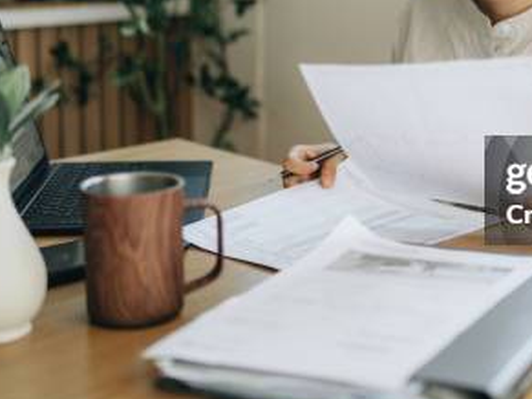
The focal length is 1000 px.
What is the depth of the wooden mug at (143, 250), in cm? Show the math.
Edge pixels: (149, 171), (149, 327)
Real size: about 13.8 cm
Size in pixels = 327 - 171 = 156 px
Distance from the camera = focal length * real size / size in pixels = 1000 * 13.8 / 156 = 88.5 cm
